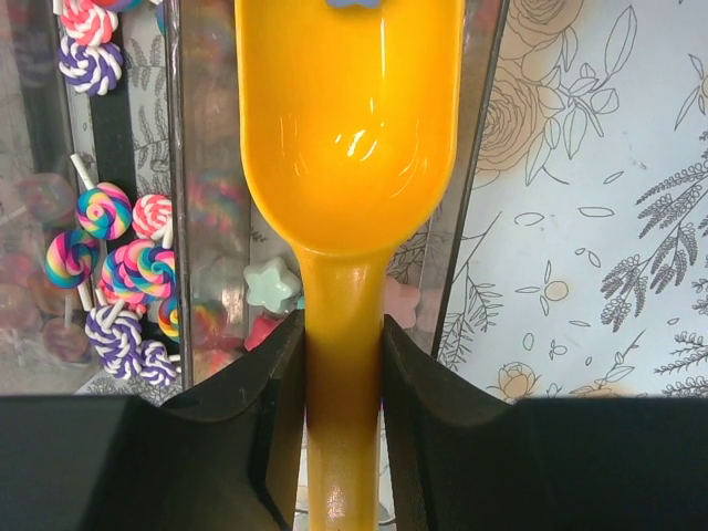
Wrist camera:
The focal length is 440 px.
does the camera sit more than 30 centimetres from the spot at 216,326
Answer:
no
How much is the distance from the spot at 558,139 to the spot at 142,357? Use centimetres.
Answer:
Approximately 20.4 centimetres.
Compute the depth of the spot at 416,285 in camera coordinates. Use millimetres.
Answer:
Approximately 184 millimetres.
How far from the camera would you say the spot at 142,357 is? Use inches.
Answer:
The depth is 8.2 inches.
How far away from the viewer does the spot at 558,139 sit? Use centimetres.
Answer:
15.9 centimetres or so.
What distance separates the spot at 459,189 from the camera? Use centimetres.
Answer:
16.5 centimetres from the camera.
